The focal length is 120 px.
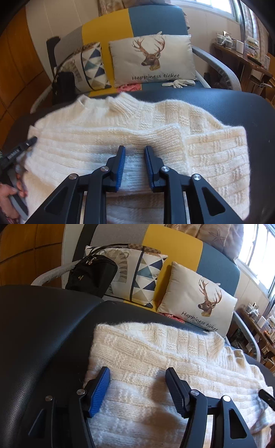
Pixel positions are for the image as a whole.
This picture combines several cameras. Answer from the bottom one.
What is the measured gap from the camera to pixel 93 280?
47.3cm

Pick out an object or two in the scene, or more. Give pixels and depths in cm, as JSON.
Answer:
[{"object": "black bag", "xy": [90, 274], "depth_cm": 47.9}, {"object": "triangle-pattern cushion", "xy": [139, 276], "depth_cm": 53.5}]

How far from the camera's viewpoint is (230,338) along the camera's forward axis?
1001 millimetres

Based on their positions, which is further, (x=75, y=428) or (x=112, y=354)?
(x=112, y=354)

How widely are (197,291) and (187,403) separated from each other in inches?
24.20

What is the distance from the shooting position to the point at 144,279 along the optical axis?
1.786 feet

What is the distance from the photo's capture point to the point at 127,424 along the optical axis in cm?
7.6

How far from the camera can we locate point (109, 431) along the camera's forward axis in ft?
0.222

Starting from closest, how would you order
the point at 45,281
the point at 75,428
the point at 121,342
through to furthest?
the point at 75,428 < the point at 121,342 < the point at 45,281

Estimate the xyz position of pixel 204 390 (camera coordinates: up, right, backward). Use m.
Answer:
(-0.066, 0.083, -0.115)

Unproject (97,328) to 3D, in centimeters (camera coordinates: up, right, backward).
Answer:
(0.9, -4.9, -13.7)

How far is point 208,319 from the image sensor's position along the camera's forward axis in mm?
579

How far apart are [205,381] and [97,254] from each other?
686 mm

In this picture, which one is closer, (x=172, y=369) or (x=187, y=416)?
(x=187, y=416)

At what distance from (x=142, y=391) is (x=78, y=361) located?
0.091 metres

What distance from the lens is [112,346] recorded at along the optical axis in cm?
12.7

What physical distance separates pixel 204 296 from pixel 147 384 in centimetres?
61.2

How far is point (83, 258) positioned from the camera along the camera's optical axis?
50.7cm
